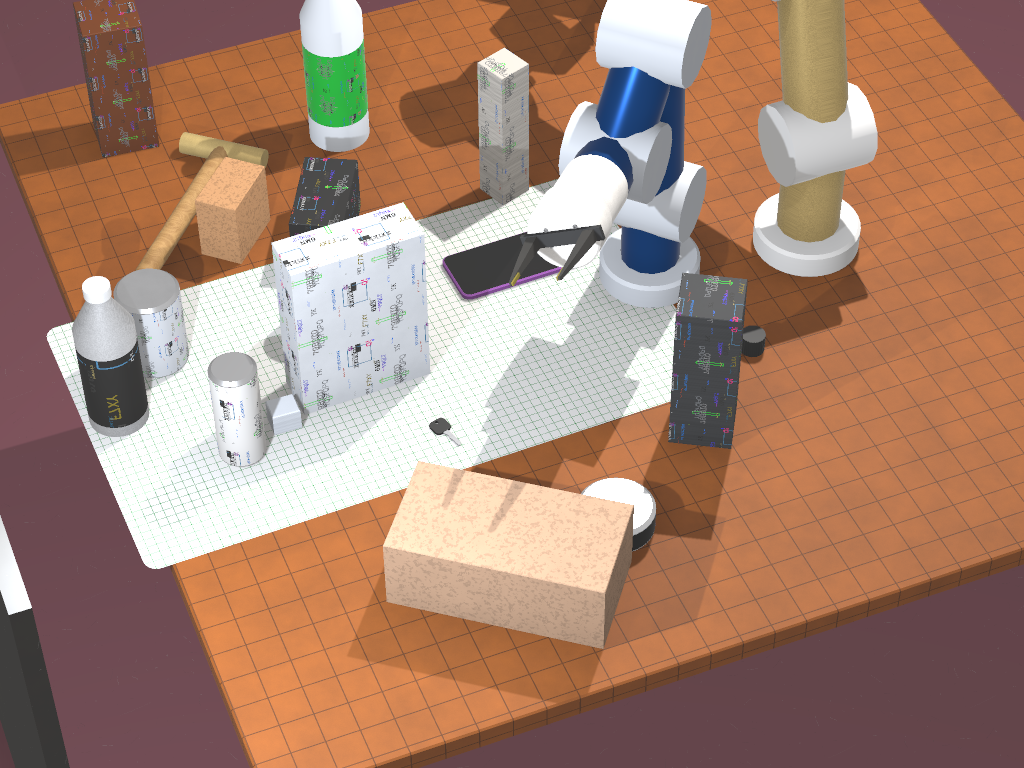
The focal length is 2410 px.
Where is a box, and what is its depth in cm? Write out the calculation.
Location: (509, 554)
Edges: (391, 527), (625, 578)
Size in pixels = sqrt((625 - 391)^2 + (578 - 527)^2) = 239 px
Physical size: about 24.9 cm
Depth = focal length * physical size / size in pixels = 2410 * 24.9 / 239 = 251.1 cm
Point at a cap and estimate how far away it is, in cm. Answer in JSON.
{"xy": [753, 341], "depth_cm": 276.4}
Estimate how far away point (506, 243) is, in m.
2.904
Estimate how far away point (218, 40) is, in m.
4.401
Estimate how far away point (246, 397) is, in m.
2.588
